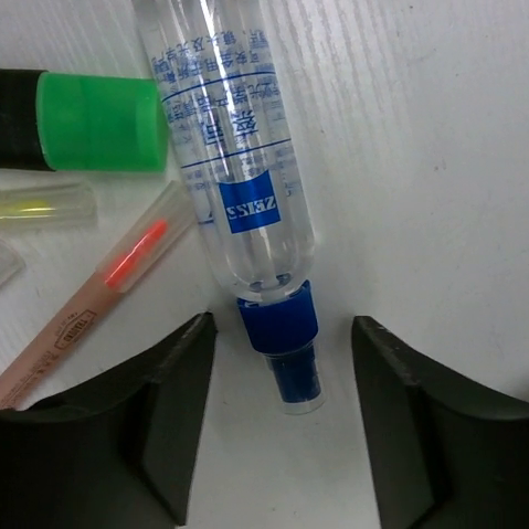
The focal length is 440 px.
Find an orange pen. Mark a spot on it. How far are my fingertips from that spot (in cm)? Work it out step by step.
Where the fingertips would meet: at (281, 323), depth ~ 14.9 cm
Orange pen: at (168, 217), depth ~ 14.2 cm
Ahead = object depth - fingertip depth = 14.2 - 14.9 = -0.7 cm
Right of the fingertips ~ -3.7 cm
Down from the fingertips ~ -3.5 cm
Straight-line distance = sqrt(ahead**2 + right**2 + down**2) = sqrt((-0.7)**2 + (-3.7)**2 + (-3.5)**2) = 5.1 cm
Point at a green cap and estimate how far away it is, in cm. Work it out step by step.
Position in the image: (99, 123)
Edge pixels: (101, 169), (103, 77)
Size in pixels = sqrt((103 - 101)**2 + (169 - 77)**2) = 92 px
Physical size ~ 2.5 cm
Distance from the camera = focal length * physical size / size in pixels = 440 * 2.5 / 92 = 12.0 cm
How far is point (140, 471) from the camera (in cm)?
7.5
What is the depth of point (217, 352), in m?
0.156
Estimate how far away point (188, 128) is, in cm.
11.4
